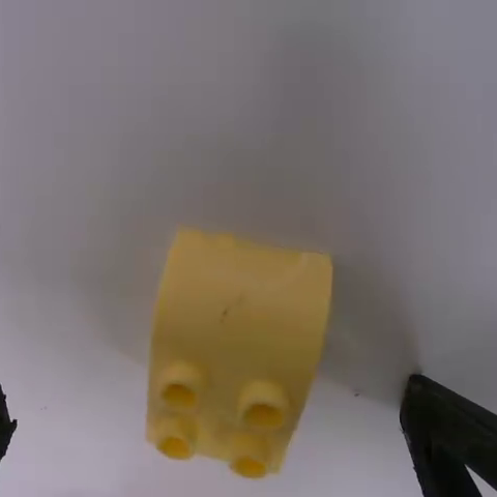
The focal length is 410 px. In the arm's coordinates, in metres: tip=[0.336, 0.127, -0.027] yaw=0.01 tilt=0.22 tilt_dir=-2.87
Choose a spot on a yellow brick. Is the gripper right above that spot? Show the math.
Yellow brick: at (234, 321)
Spot straight below the gripper: (204, 402)
Gap right in the picture ≈ 0.007 m
Gap up in the picture ≈ 0.030 m
Picture right, in the arm's axes = (cos(yaw), sin(yaw)) = (cos(0.01), sin(0.01)) = (1.000, 0.010)
Picture up, in the arm's axes = (-sin(yaw), cos(yaw)) = (-0.010, 1.000)
Move = gap right · picture right + gap up · picture up = 0.007 · (1.000, 0.010) + 0.030 · (-0.010, 1.000) = (0.007, 0.030) m
Target = tip + move = (0.336, 0.127) + (0.007, 0.030) = (0.343, 0.157) m
Distance to move = √(0.007² + 0.030²) = 0.031 m
Lined up (within 0.02 m)? 0.031 ≥ 0.02, so no
